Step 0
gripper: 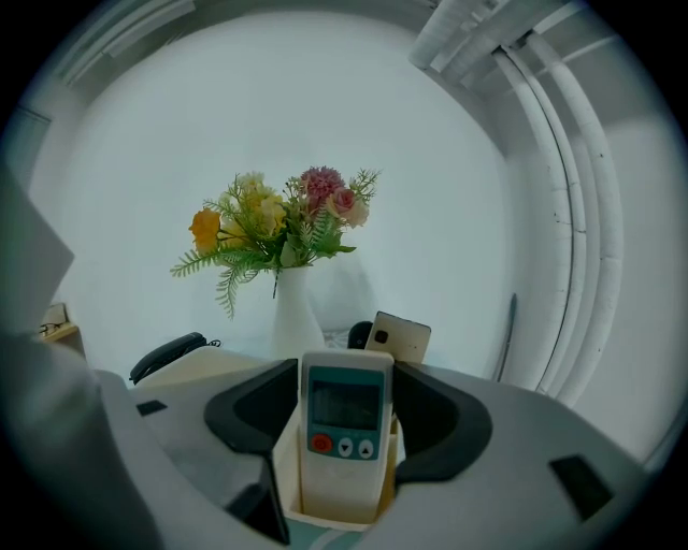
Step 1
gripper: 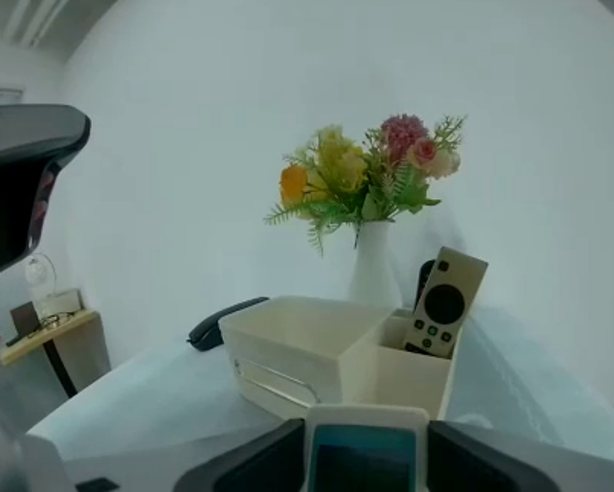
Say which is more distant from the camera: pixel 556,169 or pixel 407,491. Pixel 556,169.
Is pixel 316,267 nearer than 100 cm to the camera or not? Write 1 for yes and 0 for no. 1
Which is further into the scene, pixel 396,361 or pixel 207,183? Pixel 207,183.
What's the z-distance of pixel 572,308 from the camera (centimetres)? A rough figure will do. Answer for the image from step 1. 32 cm.
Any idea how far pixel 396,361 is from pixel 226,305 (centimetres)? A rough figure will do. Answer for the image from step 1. 64 cm.
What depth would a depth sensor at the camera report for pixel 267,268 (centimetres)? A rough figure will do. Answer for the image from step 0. 20 cm.
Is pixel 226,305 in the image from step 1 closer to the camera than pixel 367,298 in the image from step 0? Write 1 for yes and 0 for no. 0
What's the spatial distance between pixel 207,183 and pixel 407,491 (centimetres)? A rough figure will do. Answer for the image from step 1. 78 cm.
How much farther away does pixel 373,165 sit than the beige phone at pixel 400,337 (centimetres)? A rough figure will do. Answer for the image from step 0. 33 cm.
